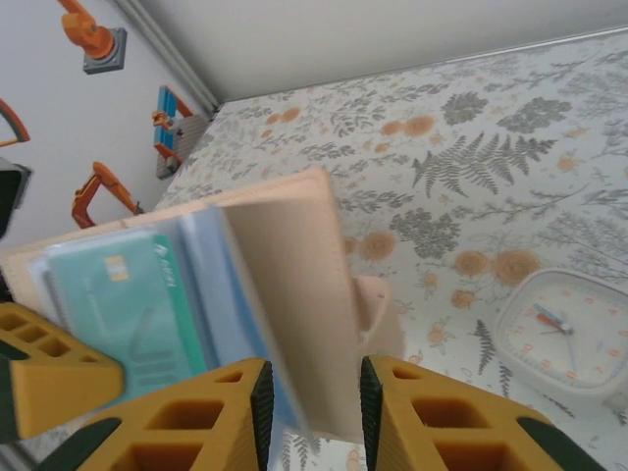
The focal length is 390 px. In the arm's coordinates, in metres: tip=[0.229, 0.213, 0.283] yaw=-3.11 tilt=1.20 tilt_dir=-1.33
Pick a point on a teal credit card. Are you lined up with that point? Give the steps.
Teal credit card: pixel (118, 304)
Where the gripper would land if lowered vertically: below the image
Gap right in the image ≈ -0.099 m
Gap up in the image ≈ 0.047 m
Image right, in the arm's axes = (cos(yaw), sin(yaw)) = (cos(-3.11), sin(-3.11)) = (-1.000, -0.032)
Image up, in the arm's axes = (-sin(yaw), cos(yaw)) = (0.032, -1.000)
Move = gap right × image right + gap up × image up = -0.099 × (-1.000, -0.032) + 0.047 × (0.032, -1.000) = (0.101, -0.044) m
New position = tip + move = (0.229, 0.213) + (0.101, -0.044) = (0.330, 0.169) m
Length of the move = √(0.101² + (-0.044)²) = 0.110 m
Lined up (within 0.02 m)? 0.110 ≥ 0.02, so no
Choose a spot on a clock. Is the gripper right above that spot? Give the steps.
Clock: pixel (570, 329)
Where the gripper would land if lowered vertically: below the image
Gap right in the image ≈ 0.087 m
Gap up in the image ≈ 0.092 m
Image right, in the arm's axes = (cos(yaw), sin(yaw)) = (cos(-3.11), sin(-3.11)) = (-1.000, -0.032)
Image up, in the arm's axes = (-sin(yaw), cos(yaw)) = (0.032, -1.000)
Move = gap right × image right + gap up × image up = 0.087 × (-1.000, -0.032) + 0.092 × (0.032, -1.000) = (-0.084, -0.095) m
New position = tip + move = (0.229, 0.213) + (-0.084, -0.095) = (0.145, 0.118) m
Length of the move = √((-0.084)² + (-0.095)²) = 0.127 m
Lined up (within 0.02 m)? 0.127 ≥ 0.02, so no
